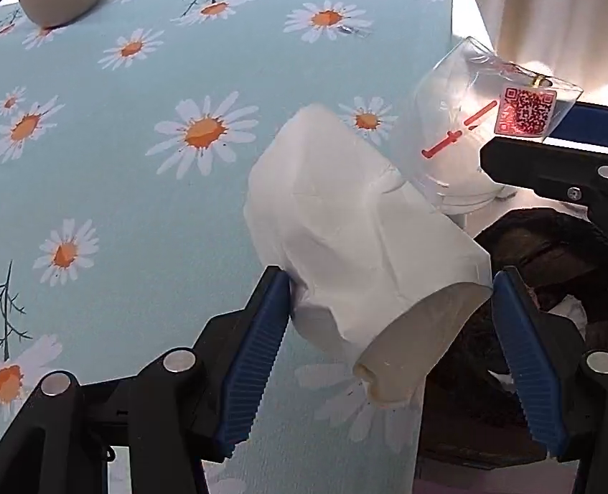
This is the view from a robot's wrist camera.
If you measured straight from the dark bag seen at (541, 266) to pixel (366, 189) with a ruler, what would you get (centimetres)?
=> about 51.0 cm
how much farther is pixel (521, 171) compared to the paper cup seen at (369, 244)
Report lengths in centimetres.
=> about 3.4 cm
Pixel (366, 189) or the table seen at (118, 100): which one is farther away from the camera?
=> the table seen at (118, 100)
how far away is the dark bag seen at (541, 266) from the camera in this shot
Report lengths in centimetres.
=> about 52.8 cm
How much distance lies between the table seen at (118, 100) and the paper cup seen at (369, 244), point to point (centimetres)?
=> about 23.4 cm
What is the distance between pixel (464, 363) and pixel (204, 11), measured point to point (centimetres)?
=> about 39.4 cm
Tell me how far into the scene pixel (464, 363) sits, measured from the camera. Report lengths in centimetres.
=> about 40.1 cm
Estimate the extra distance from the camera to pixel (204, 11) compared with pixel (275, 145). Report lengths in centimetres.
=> about 19.4 cm
